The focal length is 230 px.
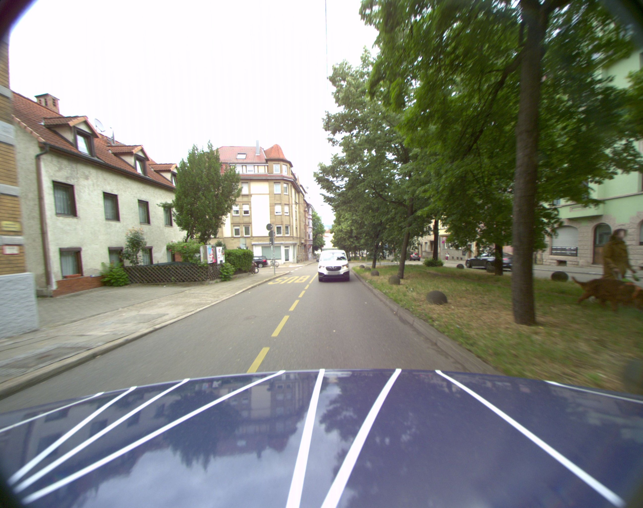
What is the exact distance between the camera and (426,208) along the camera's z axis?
36.2 feet

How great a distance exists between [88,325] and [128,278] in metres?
7.78

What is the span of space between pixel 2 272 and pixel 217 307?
4716mm

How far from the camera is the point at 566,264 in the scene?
17762 millimetres

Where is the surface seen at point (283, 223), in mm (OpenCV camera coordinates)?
(-6136, -5174, 34920)

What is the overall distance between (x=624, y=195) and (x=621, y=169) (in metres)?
12.6

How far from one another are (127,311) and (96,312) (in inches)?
43.8

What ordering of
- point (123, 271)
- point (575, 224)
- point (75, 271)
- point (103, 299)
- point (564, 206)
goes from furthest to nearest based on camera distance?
point (575, 224) → point (123, 271) → point (75, 271) → point (103, 299) → point (564, 206)

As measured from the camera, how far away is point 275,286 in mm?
12873

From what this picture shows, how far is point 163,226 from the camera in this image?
1668cm

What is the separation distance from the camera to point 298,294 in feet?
31.6

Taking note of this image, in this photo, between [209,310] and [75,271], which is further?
[75,271]

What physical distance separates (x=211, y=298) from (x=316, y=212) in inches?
2757

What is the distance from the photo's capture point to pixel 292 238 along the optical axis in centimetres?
3623

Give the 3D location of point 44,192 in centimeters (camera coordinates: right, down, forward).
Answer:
(-1205, -276, 979)

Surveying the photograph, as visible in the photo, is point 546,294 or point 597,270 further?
point 546,294

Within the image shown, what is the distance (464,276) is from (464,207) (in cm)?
630

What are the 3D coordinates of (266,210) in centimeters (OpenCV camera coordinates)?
(-857, -705, 3458)

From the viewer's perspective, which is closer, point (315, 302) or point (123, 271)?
point (315, 302)

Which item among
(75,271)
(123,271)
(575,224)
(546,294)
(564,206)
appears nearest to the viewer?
(564,206)

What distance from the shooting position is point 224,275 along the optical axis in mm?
13836

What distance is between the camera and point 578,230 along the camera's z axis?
1675cm

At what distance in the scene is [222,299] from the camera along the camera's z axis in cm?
942
